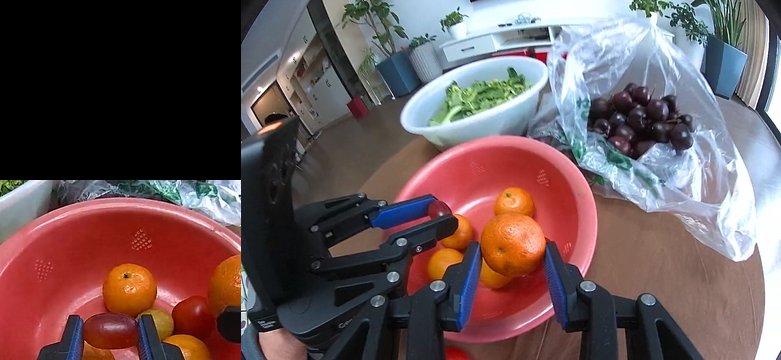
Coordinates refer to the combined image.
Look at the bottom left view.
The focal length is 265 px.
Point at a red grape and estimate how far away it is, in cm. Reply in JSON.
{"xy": [111, 330], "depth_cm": 11.7}
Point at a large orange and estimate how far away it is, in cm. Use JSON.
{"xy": [240, 285], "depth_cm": 11.8}
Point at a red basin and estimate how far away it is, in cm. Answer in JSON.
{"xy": [15, 283], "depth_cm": 16.0}
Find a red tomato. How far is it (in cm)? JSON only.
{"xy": [192, 317], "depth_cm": 16.9}
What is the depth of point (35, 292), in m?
0.176
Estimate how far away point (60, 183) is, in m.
0.241
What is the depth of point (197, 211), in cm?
20.9
